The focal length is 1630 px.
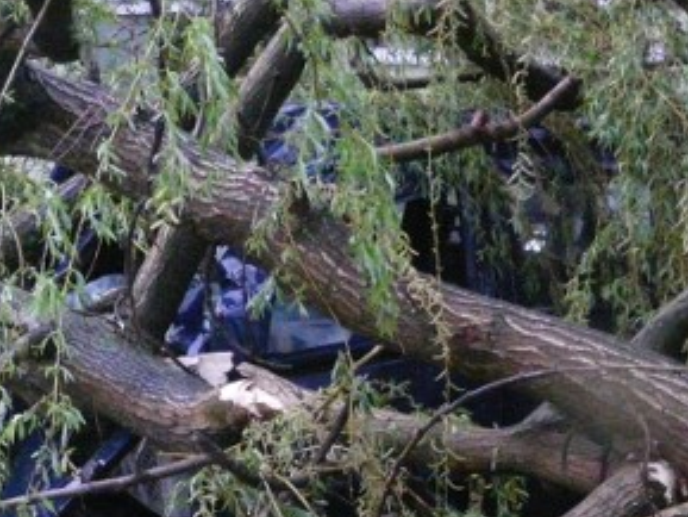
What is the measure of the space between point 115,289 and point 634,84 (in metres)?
2.08

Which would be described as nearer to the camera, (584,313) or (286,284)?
(286,284)

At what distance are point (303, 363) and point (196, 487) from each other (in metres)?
1.69

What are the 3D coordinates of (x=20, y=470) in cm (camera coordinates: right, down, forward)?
(-129, 85, 646)

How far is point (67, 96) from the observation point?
5.56m

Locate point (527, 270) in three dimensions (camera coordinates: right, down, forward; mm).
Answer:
(732, 47, 6628)

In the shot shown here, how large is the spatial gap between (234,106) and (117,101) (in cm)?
102

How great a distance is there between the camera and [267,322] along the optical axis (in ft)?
21.6

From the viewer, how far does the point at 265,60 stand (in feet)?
18.2

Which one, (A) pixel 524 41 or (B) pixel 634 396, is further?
(A) pixel 524 41

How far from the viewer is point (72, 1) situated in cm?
512

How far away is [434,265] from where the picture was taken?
626 cm

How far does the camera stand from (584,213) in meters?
6.49

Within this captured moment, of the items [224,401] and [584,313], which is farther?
[584,313]

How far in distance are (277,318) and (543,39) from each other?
1.57m

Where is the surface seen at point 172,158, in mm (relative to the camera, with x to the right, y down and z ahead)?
(-440, -257, 4160)

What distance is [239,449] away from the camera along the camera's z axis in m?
4.90

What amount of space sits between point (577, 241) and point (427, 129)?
2.75 ft

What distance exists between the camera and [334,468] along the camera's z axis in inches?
184

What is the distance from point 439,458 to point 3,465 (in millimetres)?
1435

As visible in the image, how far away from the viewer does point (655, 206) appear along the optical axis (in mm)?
6007
